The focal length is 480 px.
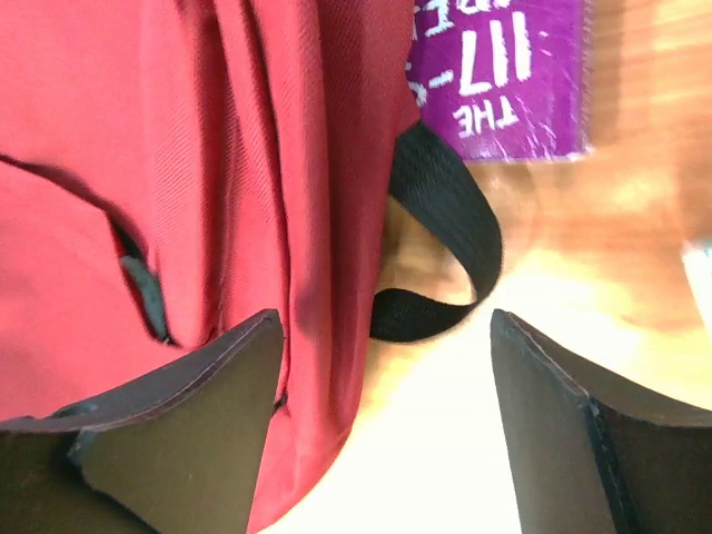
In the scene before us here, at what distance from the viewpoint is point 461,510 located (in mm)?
232

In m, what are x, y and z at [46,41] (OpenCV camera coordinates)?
(-0.132, -0.097, 0.211)

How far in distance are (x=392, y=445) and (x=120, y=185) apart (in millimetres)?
182

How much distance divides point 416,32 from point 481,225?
0.209 ft

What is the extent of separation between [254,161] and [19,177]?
168mm

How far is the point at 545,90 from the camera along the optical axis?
0.130 metres

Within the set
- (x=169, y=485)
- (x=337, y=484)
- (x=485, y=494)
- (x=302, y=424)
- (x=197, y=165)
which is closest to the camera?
(x=169, y=485)

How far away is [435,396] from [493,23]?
6.12 inches

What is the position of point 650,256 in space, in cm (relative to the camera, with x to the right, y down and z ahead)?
(9.5, -0.3, 14.8)

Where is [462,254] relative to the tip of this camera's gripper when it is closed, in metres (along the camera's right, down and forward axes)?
(0.032, -0.021, 0.008)

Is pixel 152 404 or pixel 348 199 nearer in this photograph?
pixel 152 404

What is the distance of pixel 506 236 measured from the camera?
175 millimetres

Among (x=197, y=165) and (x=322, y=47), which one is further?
(x=197, y=165)

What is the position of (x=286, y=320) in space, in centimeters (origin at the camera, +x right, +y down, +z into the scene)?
(-2.5, 2.0, 17.7)

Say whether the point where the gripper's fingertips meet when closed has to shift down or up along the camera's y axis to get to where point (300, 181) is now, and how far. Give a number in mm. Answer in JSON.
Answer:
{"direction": "up", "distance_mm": 43}

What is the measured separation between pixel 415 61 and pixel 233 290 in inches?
4.46

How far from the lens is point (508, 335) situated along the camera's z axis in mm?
121

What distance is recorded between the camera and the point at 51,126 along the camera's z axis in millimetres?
232

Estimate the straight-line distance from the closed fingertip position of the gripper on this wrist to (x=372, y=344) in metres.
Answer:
0.086

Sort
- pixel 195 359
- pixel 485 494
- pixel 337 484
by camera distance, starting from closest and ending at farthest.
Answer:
pixel 195 359 < pixel 485 494 < pixel 337 484

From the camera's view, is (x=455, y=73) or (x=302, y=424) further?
(x=302, y=424)

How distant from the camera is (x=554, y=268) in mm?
168

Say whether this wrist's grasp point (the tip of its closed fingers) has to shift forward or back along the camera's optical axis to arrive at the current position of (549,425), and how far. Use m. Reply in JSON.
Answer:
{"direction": "back", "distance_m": 0.059}

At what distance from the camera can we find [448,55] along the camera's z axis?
0.468ft

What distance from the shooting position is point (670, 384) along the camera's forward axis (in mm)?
156

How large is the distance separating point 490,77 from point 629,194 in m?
0.058

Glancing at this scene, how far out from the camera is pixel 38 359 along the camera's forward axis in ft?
0.998
